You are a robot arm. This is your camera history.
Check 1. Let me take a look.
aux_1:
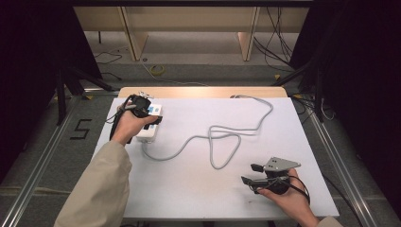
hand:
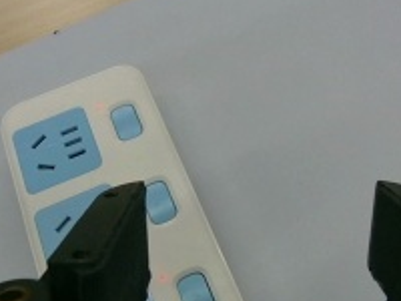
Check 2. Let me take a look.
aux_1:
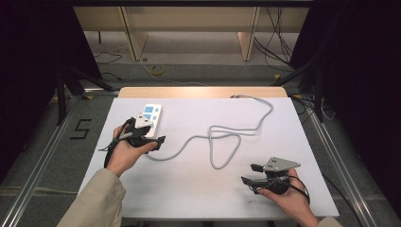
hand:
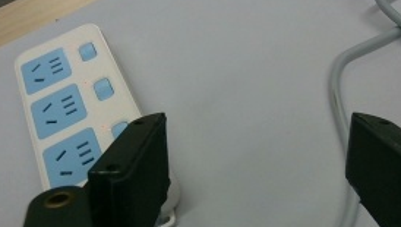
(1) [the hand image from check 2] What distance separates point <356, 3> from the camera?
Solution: 10.9 inches
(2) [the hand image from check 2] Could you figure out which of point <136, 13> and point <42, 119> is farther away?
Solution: point <136, 13>
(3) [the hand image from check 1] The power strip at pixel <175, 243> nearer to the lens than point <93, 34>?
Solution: yes
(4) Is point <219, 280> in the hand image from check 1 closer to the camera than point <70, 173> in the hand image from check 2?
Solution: yes
